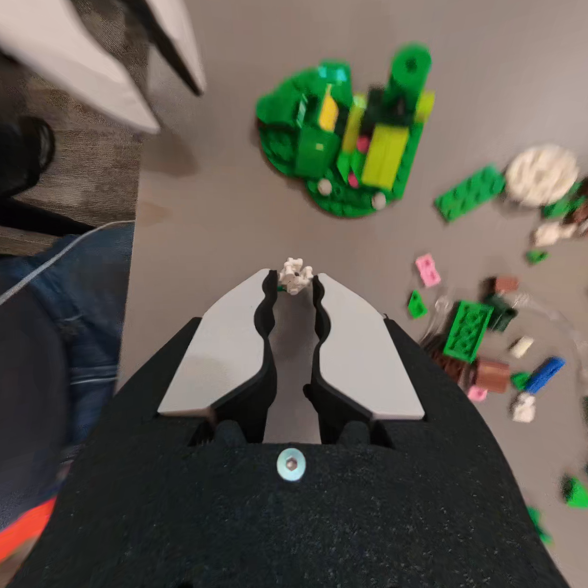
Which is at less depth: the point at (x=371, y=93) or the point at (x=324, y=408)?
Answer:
The point at (x=324, y=408).
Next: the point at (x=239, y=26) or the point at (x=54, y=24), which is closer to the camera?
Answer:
The point at (x=54, y=24).
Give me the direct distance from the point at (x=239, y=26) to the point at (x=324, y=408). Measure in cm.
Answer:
22.8 centimeters.
